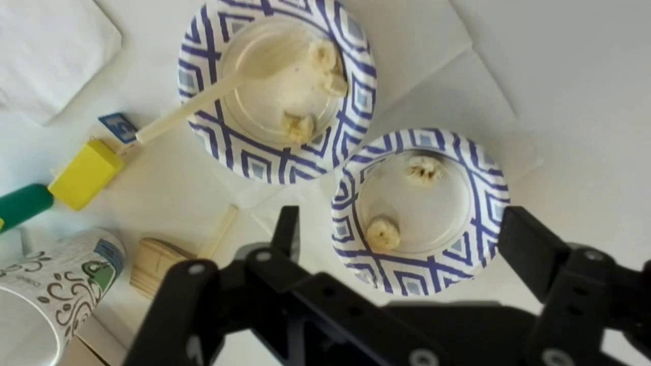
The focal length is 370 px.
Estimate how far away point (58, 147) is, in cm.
35.0
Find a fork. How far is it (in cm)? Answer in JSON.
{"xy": [281, 51], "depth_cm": 29.1}
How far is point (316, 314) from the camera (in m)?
0.085
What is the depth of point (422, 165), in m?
0.299
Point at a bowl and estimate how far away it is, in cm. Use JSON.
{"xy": [444, 215], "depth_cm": 32.0}
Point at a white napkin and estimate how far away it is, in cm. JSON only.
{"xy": [59, 36], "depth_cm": 30.9}
